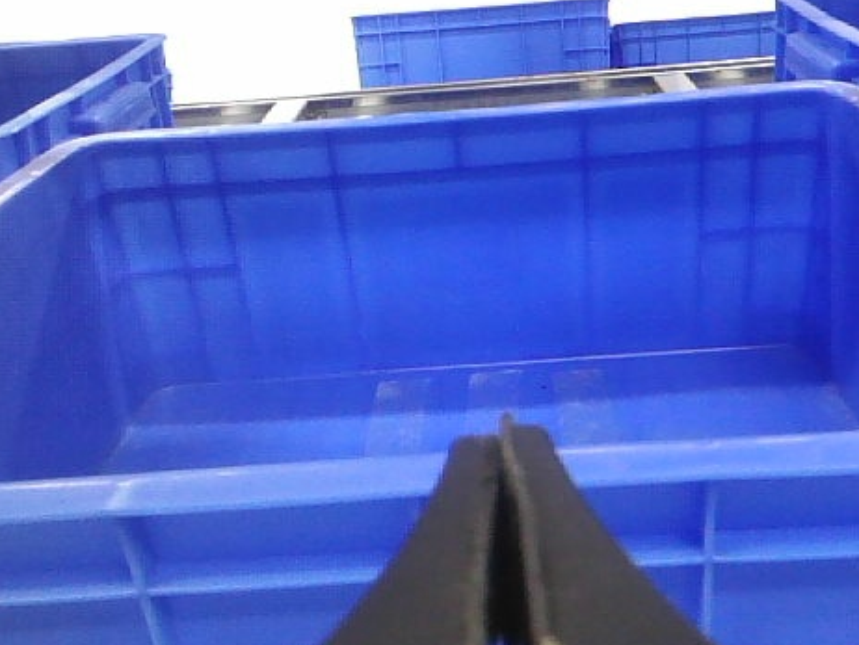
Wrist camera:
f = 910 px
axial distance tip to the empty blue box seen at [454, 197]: 15.5in
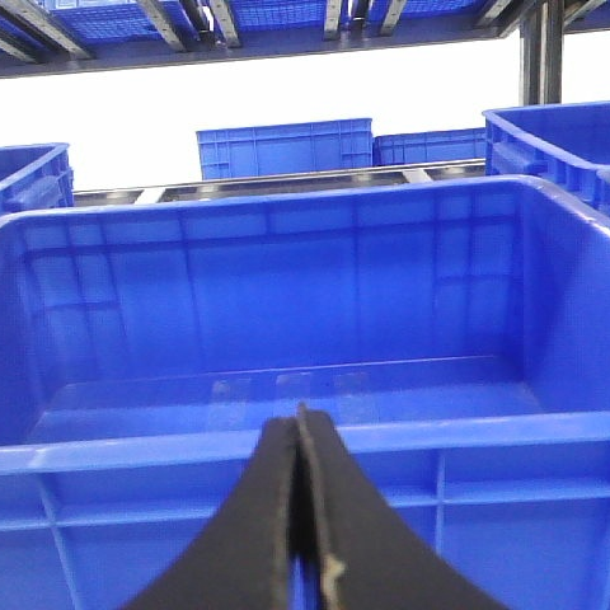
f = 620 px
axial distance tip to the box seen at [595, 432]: 3.1in
